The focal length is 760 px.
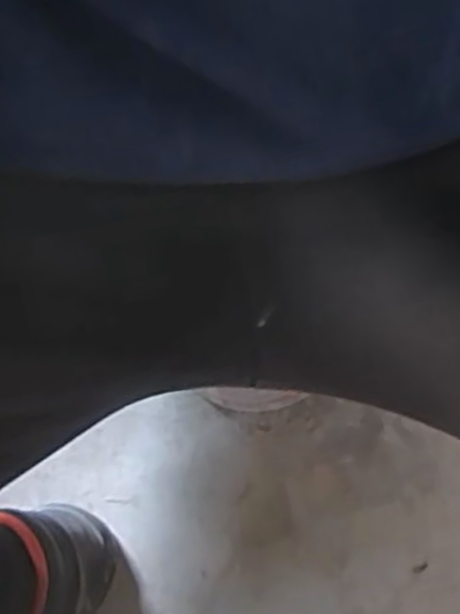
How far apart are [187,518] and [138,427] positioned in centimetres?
9.4

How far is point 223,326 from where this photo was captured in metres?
0.283

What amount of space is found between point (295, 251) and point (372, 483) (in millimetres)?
404

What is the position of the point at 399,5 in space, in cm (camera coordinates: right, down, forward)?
(5.6, -10.0, 25.0)

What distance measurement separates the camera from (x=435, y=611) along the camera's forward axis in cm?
57.5

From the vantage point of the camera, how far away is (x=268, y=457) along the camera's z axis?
64.7cm

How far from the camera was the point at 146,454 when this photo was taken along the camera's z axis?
0.668 meters

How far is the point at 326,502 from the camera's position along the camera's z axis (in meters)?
0.627

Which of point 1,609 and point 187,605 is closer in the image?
point 1,609

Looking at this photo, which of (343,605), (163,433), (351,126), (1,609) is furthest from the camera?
(163,433)

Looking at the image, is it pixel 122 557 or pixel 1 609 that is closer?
pixel 1 609

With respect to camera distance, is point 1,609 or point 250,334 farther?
point 1,609

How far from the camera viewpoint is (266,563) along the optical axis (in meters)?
0.605

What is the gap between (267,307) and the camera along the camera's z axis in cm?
28.0

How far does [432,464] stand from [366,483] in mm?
60

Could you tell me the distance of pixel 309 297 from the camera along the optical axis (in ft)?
0.921

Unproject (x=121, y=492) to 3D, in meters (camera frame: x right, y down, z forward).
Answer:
(-0.091, 0.159, 0.653)

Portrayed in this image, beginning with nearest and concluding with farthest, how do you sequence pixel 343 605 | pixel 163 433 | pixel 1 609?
pixel 1 609
pixel 343 605
pixel 163 433

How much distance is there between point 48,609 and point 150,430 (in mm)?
201

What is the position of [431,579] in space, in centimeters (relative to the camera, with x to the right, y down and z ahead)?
(16.2, 21.9, 58.7)

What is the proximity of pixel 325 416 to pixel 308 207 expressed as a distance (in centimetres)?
41.2

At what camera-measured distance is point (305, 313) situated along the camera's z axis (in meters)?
0.282
